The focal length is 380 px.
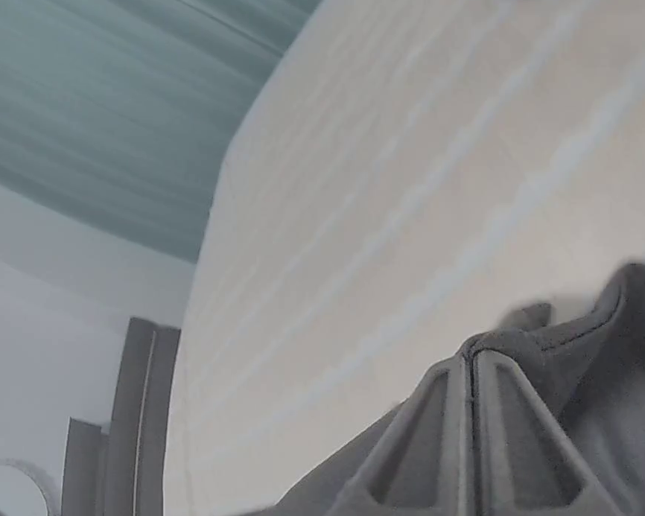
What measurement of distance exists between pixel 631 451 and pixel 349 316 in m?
0.232

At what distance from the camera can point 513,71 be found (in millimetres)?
209

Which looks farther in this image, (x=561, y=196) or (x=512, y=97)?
(x=512, y=97)

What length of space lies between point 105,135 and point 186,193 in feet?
1.747

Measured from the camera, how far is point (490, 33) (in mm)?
240

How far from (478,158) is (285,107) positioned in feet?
2.216

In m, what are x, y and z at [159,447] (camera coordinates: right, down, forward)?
(-0.922, 1.029, 2.115)

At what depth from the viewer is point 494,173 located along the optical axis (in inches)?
8.20

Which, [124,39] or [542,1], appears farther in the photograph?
[124,39]

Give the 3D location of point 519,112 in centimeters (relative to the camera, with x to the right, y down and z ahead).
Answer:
(11.5, -8.5, 19.8)

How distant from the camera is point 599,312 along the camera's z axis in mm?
123

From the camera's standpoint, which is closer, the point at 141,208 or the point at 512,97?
the point at 512,97

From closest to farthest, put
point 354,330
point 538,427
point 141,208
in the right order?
point 538,427
point 354,330
point 141,208

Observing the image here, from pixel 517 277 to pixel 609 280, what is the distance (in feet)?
0.169

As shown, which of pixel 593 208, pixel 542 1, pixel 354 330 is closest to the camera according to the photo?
pixel 593 208

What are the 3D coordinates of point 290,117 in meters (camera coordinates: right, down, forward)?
(-0.070, -0.262, 0.729)

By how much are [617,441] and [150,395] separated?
8.230 ft

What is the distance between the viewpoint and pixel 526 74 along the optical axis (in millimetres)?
198

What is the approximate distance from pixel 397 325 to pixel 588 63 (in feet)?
0.666

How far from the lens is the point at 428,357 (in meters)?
0.227

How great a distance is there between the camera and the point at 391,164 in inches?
12.69

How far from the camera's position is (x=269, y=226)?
0.597m

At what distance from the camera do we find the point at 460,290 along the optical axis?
0.705 ft
